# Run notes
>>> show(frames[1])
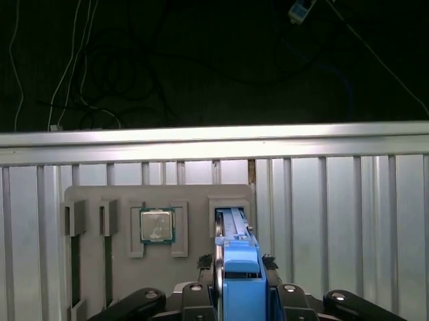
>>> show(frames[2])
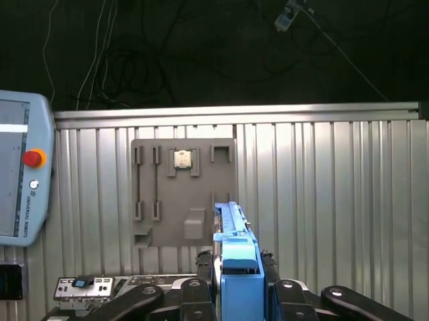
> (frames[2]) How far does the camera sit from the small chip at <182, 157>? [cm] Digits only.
51.7
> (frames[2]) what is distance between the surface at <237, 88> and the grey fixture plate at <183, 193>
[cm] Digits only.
95.6
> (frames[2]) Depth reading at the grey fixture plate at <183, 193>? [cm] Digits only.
53.1
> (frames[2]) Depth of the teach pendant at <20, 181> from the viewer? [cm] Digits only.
50.3
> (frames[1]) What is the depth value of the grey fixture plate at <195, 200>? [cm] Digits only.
28.9
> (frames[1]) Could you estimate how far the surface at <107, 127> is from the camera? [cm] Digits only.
112.6
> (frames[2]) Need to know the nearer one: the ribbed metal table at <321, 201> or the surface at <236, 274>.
surface at <236, 274>
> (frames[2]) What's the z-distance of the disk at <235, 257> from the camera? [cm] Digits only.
12.9
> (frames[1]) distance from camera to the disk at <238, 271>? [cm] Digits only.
12.9
